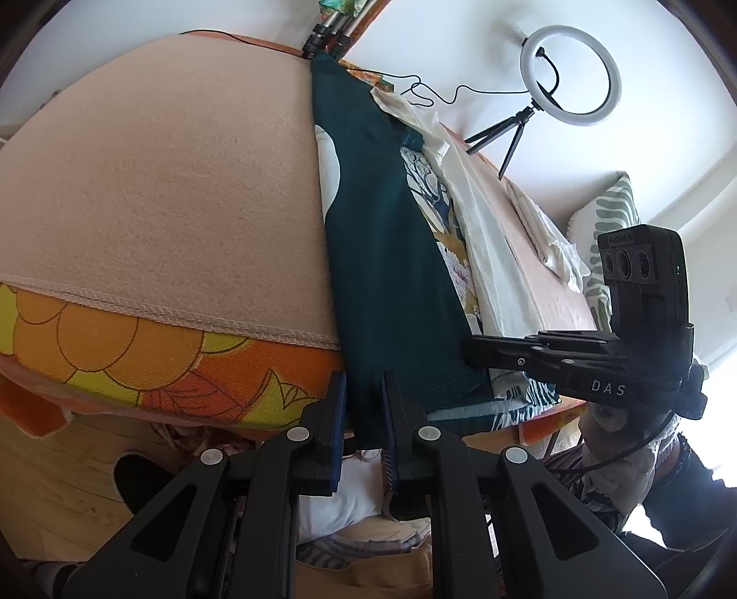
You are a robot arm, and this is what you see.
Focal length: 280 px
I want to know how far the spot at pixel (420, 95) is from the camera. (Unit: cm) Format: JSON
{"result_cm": 50.5}
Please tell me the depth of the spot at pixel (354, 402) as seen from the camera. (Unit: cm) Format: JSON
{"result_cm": 11.9}
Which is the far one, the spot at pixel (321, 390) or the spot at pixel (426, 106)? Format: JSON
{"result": "spot at pixel (426, 106)"}
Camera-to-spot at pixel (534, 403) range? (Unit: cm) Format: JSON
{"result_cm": 21.0}
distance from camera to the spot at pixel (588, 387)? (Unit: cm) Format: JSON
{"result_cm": 11.6}
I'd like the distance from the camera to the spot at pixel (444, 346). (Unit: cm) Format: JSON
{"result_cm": 17.1}
